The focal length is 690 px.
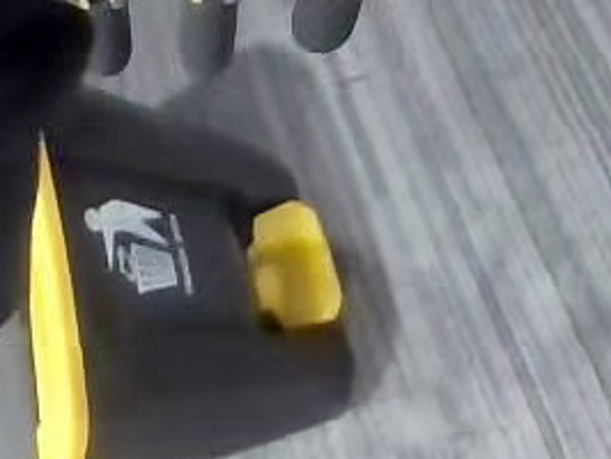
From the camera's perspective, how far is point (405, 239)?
27.11 inches

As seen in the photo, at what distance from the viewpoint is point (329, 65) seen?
742 millimetres

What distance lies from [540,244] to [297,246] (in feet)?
0.66

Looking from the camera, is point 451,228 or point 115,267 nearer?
point 115,267

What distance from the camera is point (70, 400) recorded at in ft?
1.13

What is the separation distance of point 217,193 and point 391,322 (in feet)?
0.66

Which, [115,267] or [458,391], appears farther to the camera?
[458,391]

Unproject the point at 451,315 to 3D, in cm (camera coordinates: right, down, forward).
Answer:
(11.9, 7.3, 66.3)

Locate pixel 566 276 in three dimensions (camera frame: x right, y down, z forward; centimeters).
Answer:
(19.6, 3.5, 62.5)

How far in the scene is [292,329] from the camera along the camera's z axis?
0.67 m

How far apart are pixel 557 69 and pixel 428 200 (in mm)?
147

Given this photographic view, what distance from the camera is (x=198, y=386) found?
1.605ft

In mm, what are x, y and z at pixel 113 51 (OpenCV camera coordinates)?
(-45, -43, 160)

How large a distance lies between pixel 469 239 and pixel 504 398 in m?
0.13

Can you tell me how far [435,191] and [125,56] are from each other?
535mm

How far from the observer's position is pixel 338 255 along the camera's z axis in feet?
2.36

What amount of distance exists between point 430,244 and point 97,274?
1.117 feet

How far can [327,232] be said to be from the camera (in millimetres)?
728

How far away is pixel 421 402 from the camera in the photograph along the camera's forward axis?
0.67 meters

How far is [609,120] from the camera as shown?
24.44 inches
